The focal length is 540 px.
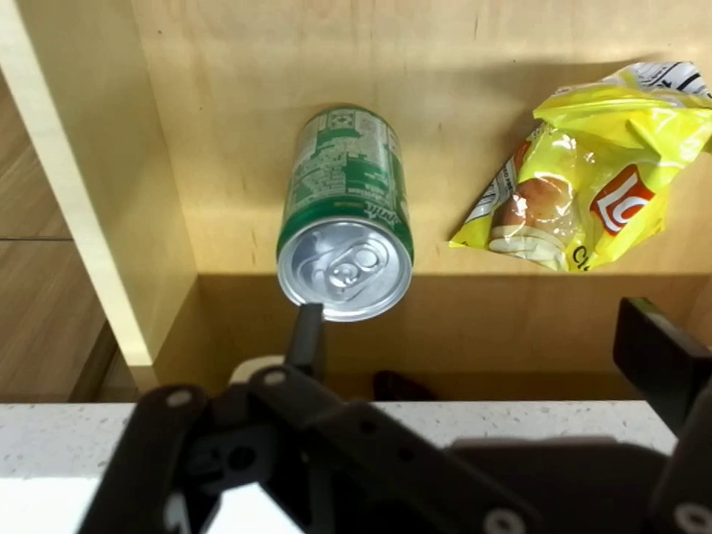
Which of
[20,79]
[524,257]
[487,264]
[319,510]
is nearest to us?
[319,510]

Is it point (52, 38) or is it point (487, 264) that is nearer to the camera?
point (52, 38)

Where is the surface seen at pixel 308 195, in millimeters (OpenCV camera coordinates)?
(-19, -29, 220)

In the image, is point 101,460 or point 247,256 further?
point 247,256

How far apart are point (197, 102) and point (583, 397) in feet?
1.106

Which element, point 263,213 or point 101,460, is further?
point 263,213

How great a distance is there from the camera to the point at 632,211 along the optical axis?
226 mm

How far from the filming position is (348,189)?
0.215m

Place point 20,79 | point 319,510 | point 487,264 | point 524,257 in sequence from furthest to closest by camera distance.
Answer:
point 487,264, point 524,257, point 20,79, point 319,510

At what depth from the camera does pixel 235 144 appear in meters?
0.292

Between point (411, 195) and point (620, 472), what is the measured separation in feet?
0.752

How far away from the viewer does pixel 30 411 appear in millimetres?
245

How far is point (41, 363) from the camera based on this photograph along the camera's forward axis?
11.99 inches

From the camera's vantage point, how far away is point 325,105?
0.899 ft

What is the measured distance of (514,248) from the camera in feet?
0.913

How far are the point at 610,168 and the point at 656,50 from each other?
6.7 centimetres

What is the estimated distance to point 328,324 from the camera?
37.7 cm

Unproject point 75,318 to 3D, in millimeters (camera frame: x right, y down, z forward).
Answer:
(-167, 31, 328)

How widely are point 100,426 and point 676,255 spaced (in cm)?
33.1

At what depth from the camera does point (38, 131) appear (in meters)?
0.211

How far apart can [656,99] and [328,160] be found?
131mm

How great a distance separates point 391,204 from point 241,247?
5.72 inches

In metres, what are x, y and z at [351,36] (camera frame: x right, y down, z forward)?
(-0.002, -0.107, 0.253)
